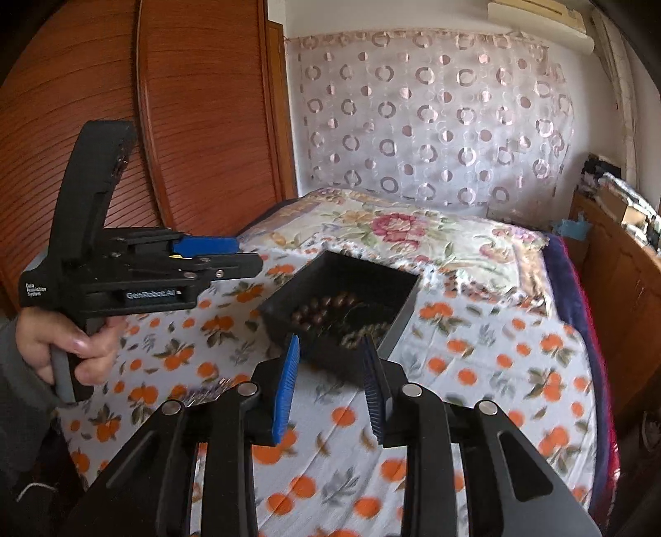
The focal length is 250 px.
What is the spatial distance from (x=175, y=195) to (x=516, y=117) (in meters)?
2.143

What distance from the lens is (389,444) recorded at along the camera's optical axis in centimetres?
6.6

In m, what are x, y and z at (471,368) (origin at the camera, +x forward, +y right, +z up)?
(0.224, 0.148, -0.093)

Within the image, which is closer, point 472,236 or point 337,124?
point 472,236

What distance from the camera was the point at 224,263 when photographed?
6.31 inches

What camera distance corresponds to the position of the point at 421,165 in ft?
5.839

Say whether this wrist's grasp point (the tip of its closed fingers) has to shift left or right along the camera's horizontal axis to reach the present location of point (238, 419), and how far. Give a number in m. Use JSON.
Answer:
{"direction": "left", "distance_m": 0.028}

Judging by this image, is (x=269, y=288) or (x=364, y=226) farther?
(x=364, y=226)

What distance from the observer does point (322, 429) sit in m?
0.193

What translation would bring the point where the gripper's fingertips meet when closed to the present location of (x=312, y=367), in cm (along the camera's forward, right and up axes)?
(11.9, -1.8, -5.4)

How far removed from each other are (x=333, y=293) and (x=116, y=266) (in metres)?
0.259

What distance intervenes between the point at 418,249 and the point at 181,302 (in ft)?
3.103

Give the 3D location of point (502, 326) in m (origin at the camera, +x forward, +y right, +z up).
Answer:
(0.261, 0.216, -0.060)

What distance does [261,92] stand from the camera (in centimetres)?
102.0

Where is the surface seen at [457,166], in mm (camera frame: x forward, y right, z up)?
(1644, 983, 868)

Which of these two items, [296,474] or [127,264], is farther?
[296,474]

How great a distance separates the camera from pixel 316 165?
2184mm

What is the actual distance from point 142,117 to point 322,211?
0.942 m

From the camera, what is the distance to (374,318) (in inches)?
11.21

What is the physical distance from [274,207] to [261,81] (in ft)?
2.378

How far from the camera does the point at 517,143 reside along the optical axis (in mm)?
1281

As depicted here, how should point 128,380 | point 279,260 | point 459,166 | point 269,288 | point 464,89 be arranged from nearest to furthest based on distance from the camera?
point 128,380
point 269,288
point 279,260
point 464,89
point 459,166

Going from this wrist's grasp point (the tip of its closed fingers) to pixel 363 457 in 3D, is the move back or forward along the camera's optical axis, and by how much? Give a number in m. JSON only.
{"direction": "forward", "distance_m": 0.039}

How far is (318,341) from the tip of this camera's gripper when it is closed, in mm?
88

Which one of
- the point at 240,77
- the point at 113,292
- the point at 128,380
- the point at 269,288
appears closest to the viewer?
the point at 113,292

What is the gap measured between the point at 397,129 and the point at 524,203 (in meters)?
1.160

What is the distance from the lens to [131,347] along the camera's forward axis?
0.891 feet
